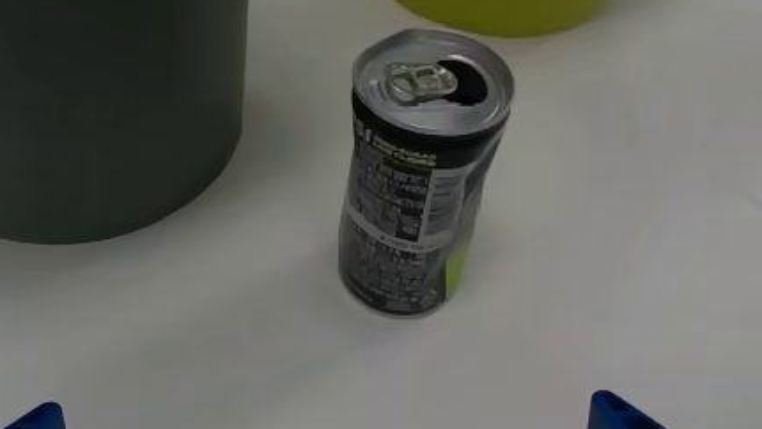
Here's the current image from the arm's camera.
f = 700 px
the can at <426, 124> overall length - 112 millimeters
